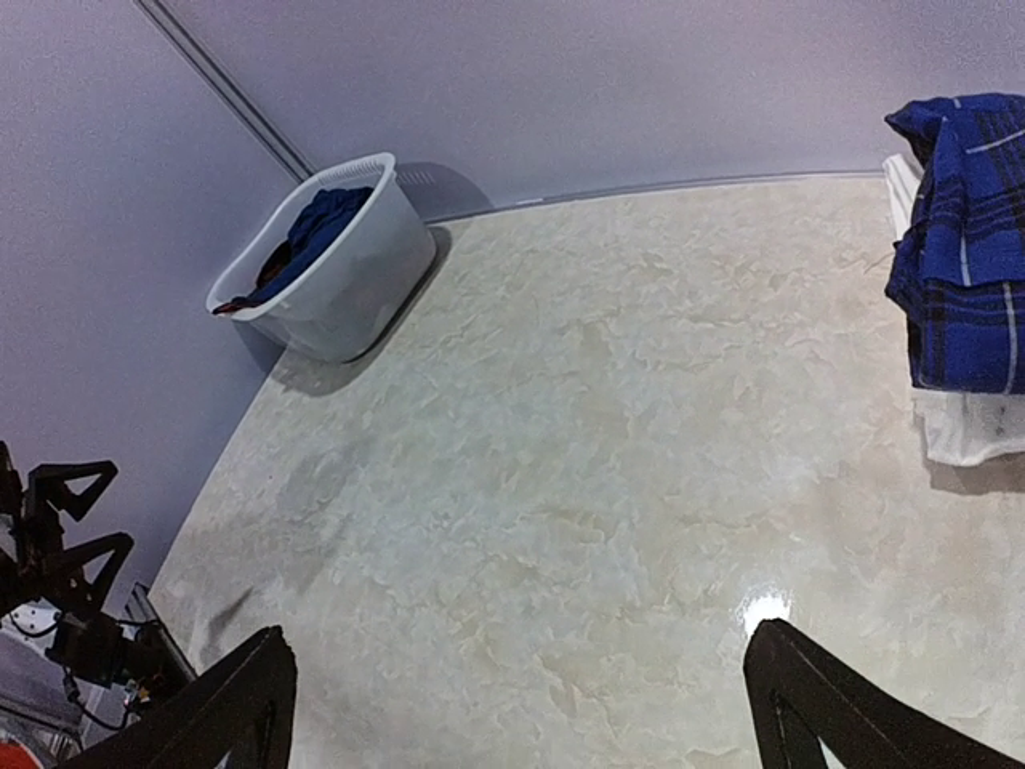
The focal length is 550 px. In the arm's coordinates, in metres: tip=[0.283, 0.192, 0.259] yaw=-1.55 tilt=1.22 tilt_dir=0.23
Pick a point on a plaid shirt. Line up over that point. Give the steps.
Plaid shirt: at (958, 263)
Where the gripper would land: (737, 722)
Error right in the image: about 0.191 m
Error up in the image: about 0.160 m
Image right, in the arm's axes = (cos(yaw), sin(yaw)) = (cos(-1.55), sin(-1.55)) = (0.021, -1.000)
Image up, in the arm's axes = (-sin(yaw), cos(yaw)) = (1.000, 0.021)
Move = error right * image right + error up * image up = 0.191 * (0.021, -1.000) + 0.160 * (1.000, 0.021) = (0.164, -0.188) m
Goal = tip + move = (0.283, 0.192) + (0.164, -0.188) = (0.447, 0.004) m
Length of the move = sqrt(0.164^2 + (-0.188)^2) = 0.249 m
Lined up before moving (within 0.02 m)? 0.249 >= 0.02, so no
